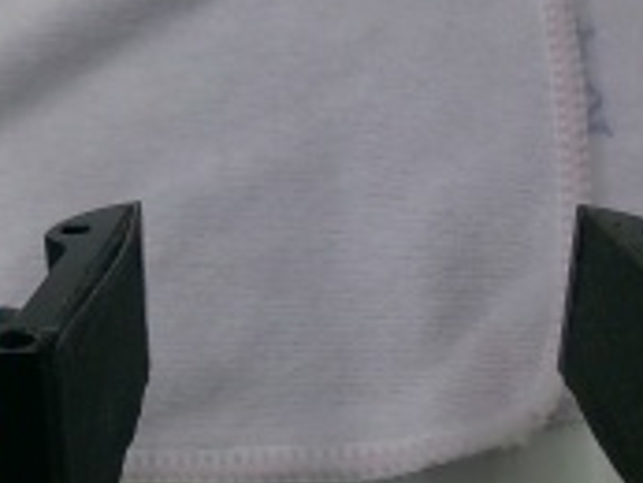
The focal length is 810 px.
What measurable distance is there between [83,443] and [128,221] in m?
0.032

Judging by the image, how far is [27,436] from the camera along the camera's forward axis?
0.232 feet

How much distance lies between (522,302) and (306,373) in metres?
0.044

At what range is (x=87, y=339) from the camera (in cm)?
7.8

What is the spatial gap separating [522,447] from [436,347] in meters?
0.024

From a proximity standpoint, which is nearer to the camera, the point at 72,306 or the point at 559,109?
the point at 72,306

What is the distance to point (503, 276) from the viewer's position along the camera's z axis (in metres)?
0.159

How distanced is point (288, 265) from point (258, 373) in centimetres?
2.2

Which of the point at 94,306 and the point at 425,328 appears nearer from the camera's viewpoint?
the point at 94,306

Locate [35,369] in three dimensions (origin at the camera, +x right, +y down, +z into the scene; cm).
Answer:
(-2.5, 1.1, 7.0)

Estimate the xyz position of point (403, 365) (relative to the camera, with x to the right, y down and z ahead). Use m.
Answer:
(0.016, 0.024, 0.157)

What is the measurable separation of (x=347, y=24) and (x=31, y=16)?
2.88 inches

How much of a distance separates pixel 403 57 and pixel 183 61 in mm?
48

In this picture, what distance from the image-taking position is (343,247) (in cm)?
16.4

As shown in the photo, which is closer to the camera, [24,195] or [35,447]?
[35,447]

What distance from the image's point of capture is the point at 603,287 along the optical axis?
9.7 centimetres

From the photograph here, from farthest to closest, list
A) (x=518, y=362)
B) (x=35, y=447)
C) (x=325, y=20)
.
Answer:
(x=325, y=20)
(x=518, y=362)
(x=35, y=447)

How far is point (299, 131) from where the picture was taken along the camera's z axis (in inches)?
6.72

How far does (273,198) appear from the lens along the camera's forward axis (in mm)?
168

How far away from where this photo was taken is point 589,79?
16.7 centimetres

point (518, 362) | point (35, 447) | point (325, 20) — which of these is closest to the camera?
point (35, 447)

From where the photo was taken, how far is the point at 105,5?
7.14 inches

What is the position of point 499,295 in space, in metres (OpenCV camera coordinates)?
(0.034, 0.010, 0.158)
